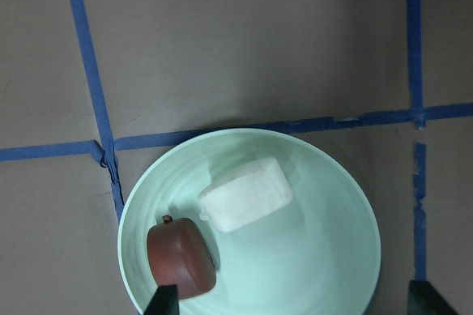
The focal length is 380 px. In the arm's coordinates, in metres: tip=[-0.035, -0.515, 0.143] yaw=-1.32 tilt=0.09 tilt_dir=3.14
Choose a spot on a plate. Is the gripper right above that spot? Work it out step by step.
Plate: pixel (297, 271)
Where the gripper would land: (282, 195)
Offset right in the picture ≈ 0.013 m
Offset up in the picture ≈ -0.066 m
Picture right, in the arm's axes = (cos(yaw), sin(yaw)) = (cos(-1.32), sin(-1.32)) = (0.248, -0.969)
Picture up, in the arm's axes = (-sin(yaw), cos(yaw)) = (0.969, 0.248)
Move = offset right × picture right + offset up × picture up = 0.013 × (0.248, -0.969) + (-0.066) × (0.969, 0.248) = (-0.061, -0.029) m
New position = tip + move = (-0.035, -0.515) + (-0.061, -0.029) = (-0.096, -0.544) m
Distance to move = √((-0.061)² + (-0.029)²) = 0.068 m
Lined up (within 0.02 m)? 0.068 ≥ 0.02, so no
